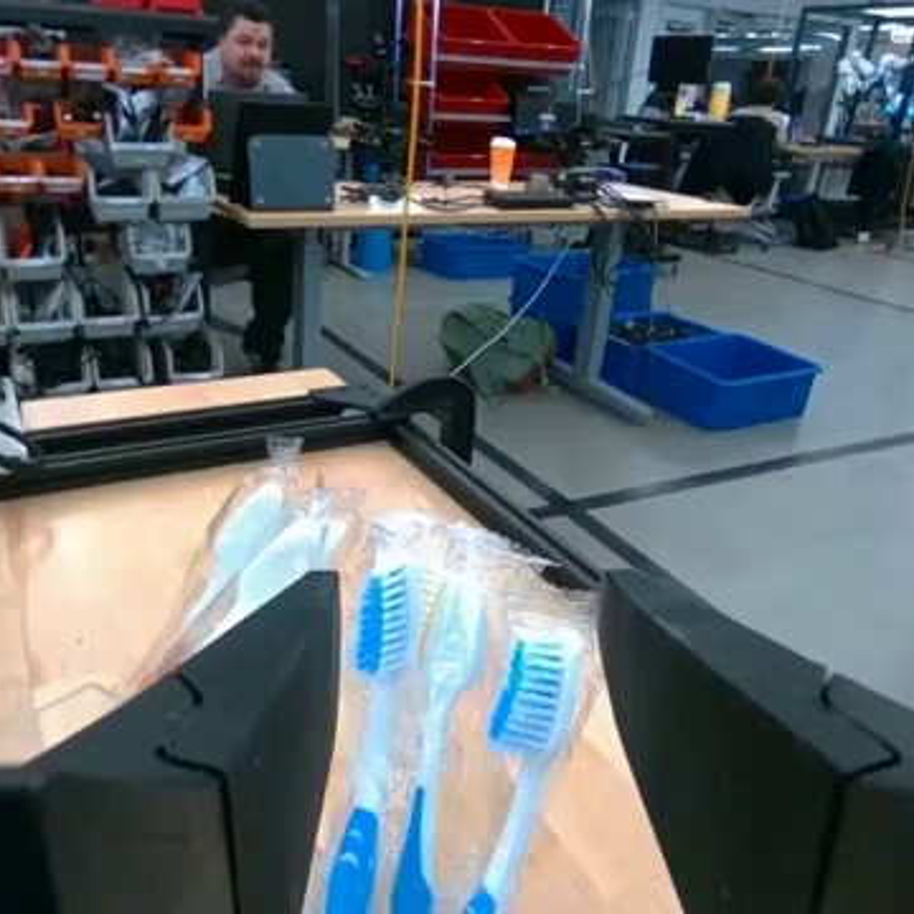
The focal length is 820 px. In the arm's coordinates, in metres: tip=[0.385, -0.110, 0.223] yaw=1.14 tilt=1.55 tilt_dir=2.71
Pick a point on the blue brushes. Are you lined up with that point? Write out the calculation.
Blue brushes: pixel (448, 674)
Where the gripper would land if lowered vertically: below the picture
Gap right in the picture ~ 0.005 m
Gap up in the picture ~ 0.070 m
Picture right, in the arm's axes = (cos(yaw), sin(yaw)) = (cos(1.14), sin(1.14)) = (0.418, 0.909)
Picture up, in the arm's axes = (-sin(yaw), cos(yaw)) = (-0.909, 0.418)
Move = gap right * picture right + gap up * picture up = 0.005 * (0.418, 0.909) + 0.070 * (-0.909, 0.418) = (-0.062, 0.034) m
Goal = tip + move = (0.385, -0.110) + (-0.062, 0.034) = (0.323, -0.076) m
Distance to move = sqrt((-0.062)**2 + 0.034**2) = 0.071 m
Lined up (within 0.02 m)? 0.071 >= 0.02, so no
